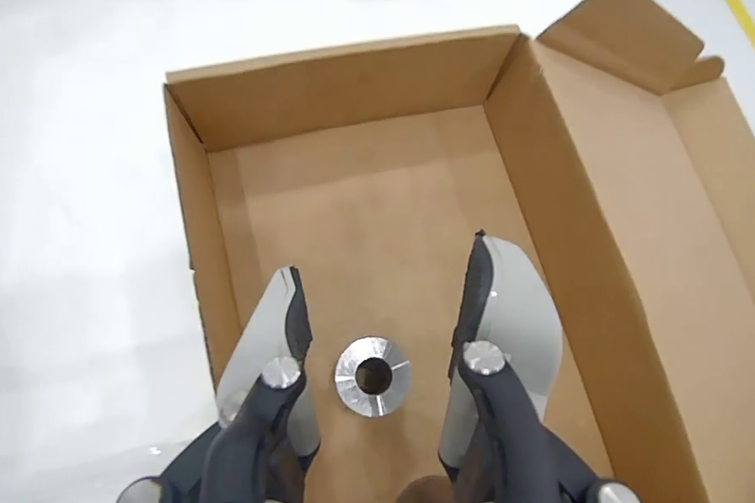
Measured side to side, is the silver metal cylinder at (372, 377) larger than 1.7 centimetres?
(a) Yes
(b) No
(a) Yes
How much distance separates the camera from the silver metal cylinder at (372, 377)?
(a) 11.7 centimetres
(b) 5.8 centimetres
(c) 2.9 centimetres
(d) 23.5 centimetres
(d) 23.5 centimetres
